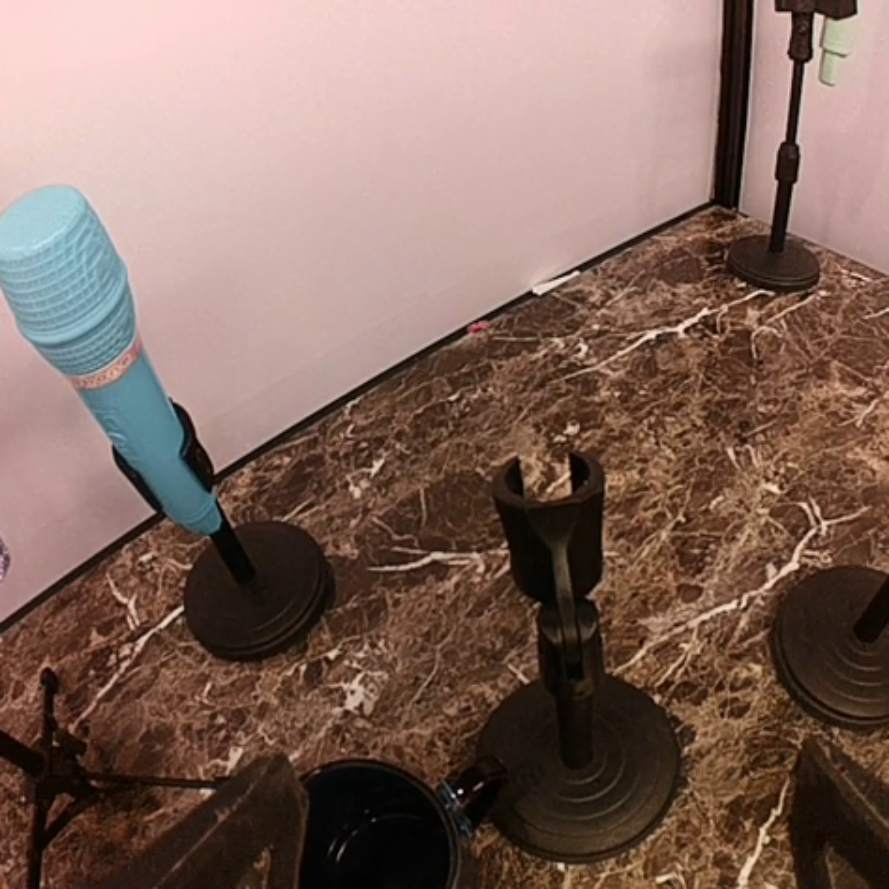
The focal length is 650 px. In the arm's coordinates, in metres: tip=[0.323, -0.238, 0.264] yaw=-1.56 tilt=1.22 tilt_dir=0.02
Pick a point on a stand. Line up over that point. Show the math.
Stand: pixel (587, 749)
Spot straight below the gripper: below the picture
Offset right in the picture: about 0.011 m
Offset up in the picture: about 0.082 m
Picture right, in the arm's axes = (cos(yaw), sin(yaw)) = (cos(-1.56), sin(-1.56)) = (0.011, -1.000)
Picture up, in the arm's axes = (-sin(yaw), cos(yaw)) = (1.000, 0.011)
Move = offset right * picture right + offset up * picture up = 0.011 * (0.011, -1.000) + 0.082 * (1.000, 0.011) = (0.082, -0.010) m
Target = tip + move = (0.323, -0.238) + (0.082, -0.010) = (0.405, -0.248) m
Length of the move = sqrt(0.082^2 + (-0.010)^2) = 0.083 m
Already lined up (within 0.02 m)? 0.083 >= 0.02, so no
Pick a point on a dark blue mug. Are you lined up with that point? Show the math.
Dark blue mug: pixel (387, 835)
Spot straight below the gripper: below the picture
Offset right in the picture: about -0.095 m
Offset up in the picture: about 0.042 m
Picture right, in the arm's axes = (cos(yaw), sin(yaw)) = (cos(-1.56), sin(-1.56)) = (0.011, -1.000)
Picture up, in the arm's axes = (-sin(yaw), cos(yaw)) = (1.000, 0.011)
Move = offset right * picture right + offset up * picture up = -0.095 * (0.011, -1.000) + 0.042 * (1.000, 0.011) = (0.041, 0.095) m
Target = tip + move = (0.323, -0.238) + (0.041, 0.095) = (0.364, -0.143) m
Length of the move = sqrt(0.041^2 + 0.095^2) = 0.103 m
Lined up (within 0.02 m)? 0.103 >= 0.02, so no
